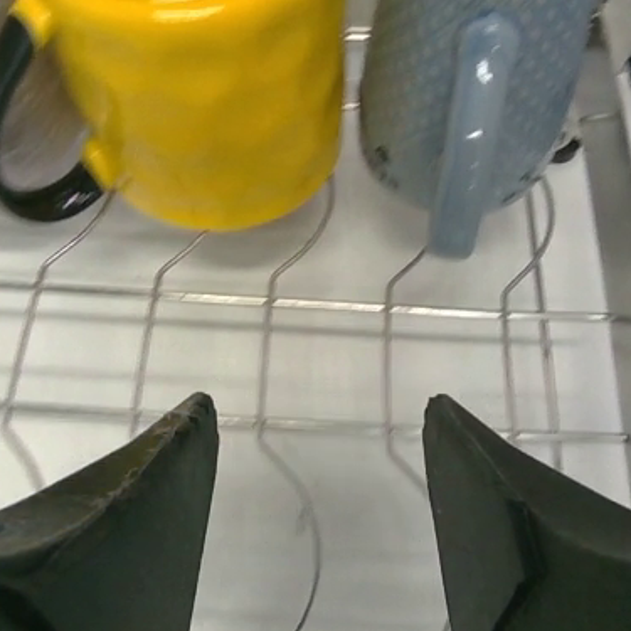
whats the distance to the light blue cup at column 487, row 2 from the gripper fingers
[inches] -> Estimated at 4.0 in.
